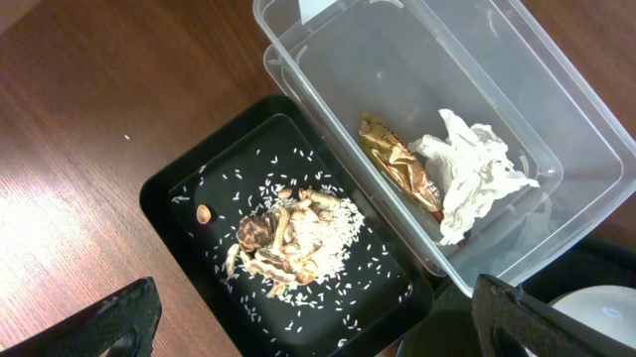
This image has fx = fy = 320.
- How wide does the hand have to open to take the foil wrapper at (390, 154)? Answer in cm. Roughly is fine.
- about 3 cm
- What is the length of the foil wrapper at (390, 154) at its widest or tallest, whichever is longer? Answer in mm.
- about 117 mm
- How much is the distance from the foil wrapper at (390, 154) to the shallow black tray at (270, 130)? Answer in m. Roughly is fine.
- about 0.13 m
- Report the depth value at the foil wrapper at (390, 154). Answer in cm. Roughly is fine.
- about 33 cm
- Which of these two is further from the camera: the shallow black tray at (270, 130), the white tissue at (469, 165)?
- the shallow black tray
